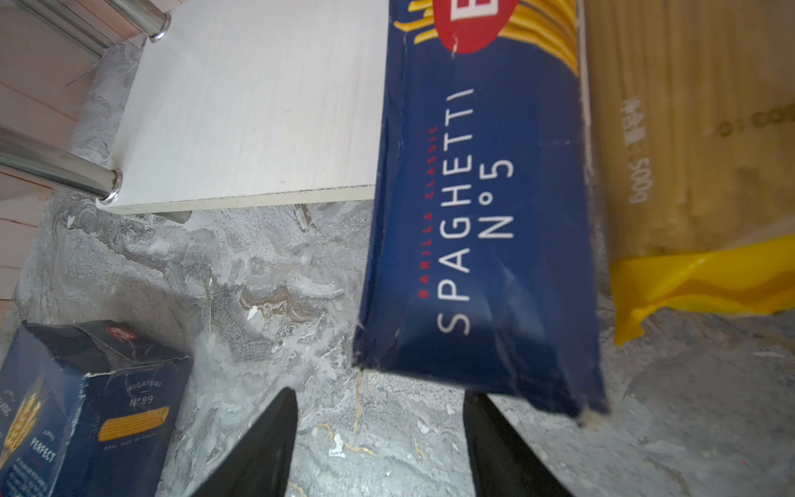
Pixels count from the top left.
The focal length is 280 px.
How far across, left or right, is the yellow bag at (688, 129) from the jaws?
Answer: right: 8.7 centimetres
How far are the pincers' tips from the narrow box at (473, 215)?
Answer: about 6.6 centimetres
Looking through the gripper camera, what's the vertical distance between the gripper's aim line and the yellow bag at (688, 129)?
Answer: up: 7.9 centimetres
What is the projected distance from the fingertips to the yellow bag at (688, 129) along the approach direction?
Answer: about 1.9 centimetres
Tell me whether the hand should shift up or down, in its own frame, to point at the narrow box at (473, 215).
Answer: up
